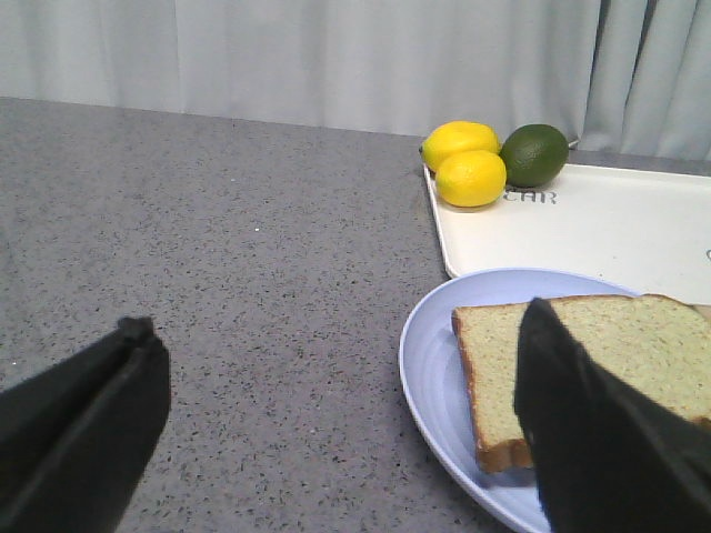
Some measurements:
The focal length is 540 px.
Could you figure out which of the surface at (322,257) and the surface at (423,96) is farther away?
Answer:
the surface at (423,96)
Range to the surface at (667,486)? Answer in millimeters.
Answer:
66 millimetres
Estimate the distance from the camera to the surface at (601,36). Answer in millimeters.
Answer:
658 millimetres
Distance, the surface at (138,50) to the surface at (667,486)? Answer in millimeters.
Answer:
733 millimetres
